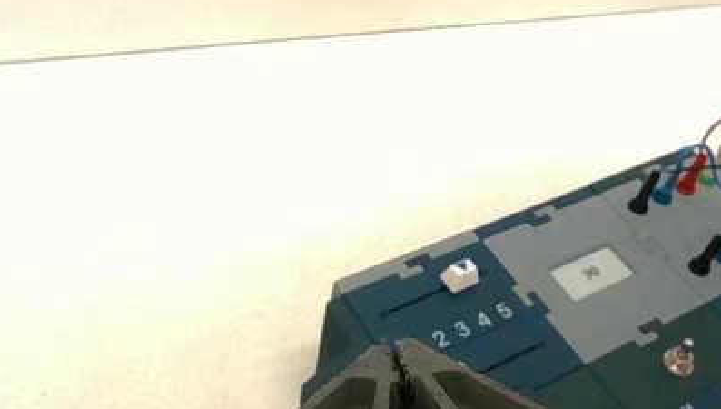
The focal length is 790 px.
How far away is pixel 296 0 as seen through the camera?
73.3 cm

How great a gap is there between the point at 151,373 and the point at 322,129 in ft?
0.881

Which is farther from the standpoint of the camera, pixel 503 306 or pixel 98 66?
pixel 98 66

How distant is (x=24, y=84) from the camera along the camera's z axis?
671mm

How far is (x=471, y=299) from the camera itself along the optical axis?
45.8 cm

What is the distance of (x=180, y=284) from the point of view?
0.547 meters

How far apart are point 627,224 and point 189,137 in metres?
0.348

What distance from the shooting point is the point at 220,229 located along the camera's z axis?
585mm

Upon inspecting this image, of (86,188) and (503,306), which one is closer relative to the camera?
(503,306)

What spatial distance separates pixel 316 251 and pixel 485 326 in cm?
17.4

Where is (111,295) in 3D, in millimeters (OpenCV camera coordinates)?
(-170, 63, 533)

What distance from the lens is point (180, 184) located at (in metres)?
0.611

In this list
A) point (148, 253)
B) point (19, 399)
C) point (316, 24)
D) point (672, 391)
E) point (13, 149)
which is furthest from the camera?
point (316, 24)

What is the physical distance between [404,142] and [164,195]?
207mm

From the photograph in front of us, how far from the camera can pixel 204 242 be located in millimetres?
576

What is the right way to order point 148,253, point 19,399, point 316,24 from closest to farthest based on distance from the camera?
point 19,399 < point 148,253 < point 316,24

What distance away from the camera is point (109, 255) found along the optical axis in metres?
0.556

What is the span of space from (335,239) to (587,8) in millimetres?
434

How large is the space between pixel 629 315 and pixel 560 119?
299 millimetres

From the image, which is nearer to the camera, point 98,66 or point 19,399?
point 19,399

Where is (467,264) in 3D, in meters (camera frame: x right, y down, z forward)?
(0.063, 0.036, 0.463)

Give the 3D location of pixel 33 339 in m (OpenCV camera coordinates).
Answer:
(-0.212, 0.088, 0.502)

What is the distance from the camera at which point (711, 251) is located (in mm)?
497
